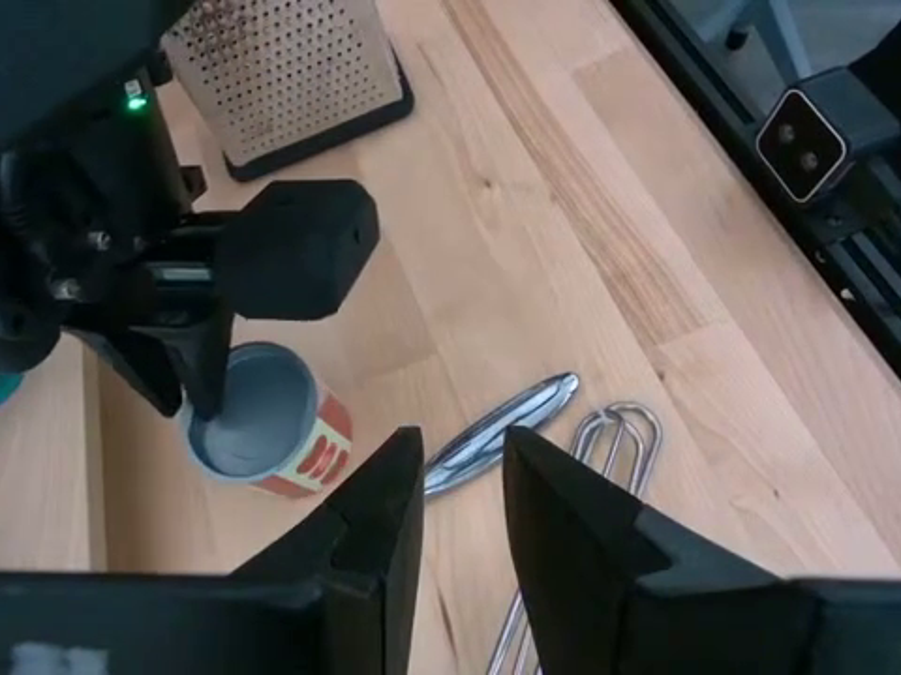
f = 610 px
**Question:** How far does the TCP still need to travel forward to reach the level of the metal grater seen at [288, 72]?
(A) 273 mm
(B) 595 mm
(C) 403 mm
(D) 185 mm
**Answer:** (A) 273 mm

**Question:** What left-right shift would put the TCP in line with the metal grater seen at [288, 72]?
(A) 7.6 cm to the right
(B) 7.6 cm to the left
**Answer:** (B) 7.6 cm to the left

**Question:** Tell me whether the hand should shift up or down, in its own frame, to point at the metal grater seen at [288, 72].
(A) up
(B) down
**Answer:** (A) up

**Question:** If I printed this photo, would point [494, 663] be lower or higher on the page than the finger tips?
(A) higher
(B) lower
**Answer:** (B) lower

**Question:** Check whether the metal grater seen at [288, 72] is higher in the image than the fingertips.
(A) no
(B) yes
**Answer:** (B) yes

